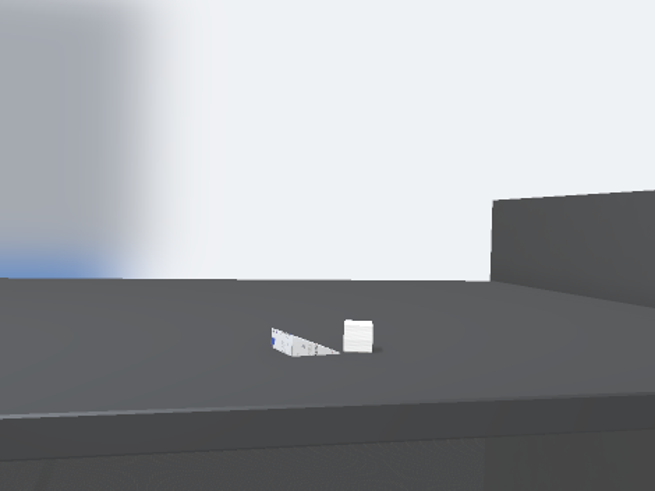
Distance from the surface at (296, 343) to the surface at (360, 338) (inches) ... 2.7
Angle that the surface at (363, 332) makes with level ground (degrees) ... 89
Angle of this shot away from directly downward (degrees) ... 89
